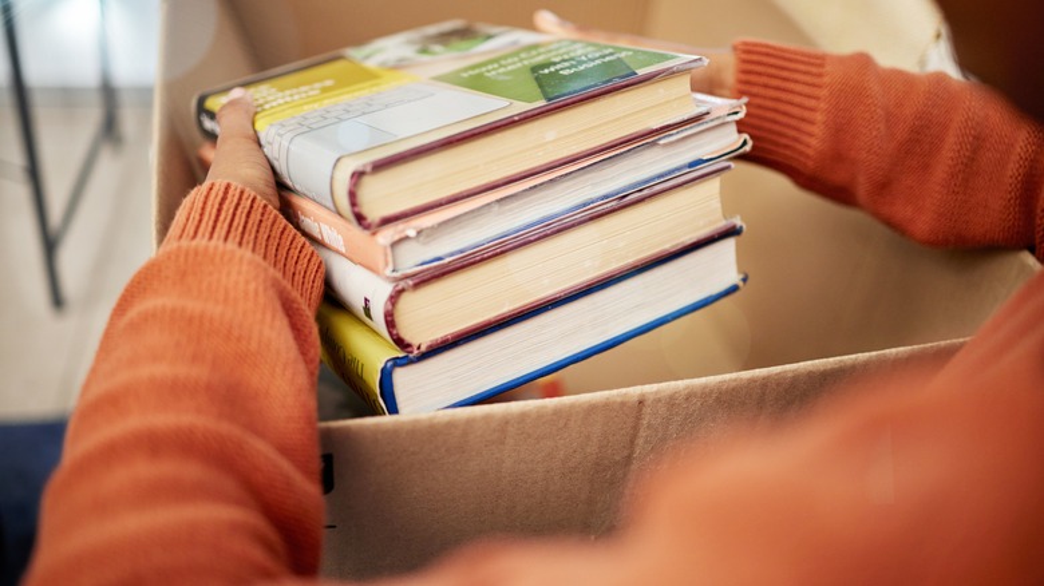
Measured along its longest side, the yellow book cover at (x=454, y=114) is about 231 mm.
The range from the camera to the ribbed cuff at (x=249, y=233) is 485 mm.
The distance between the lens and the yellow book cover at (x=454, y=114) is 512 mm.
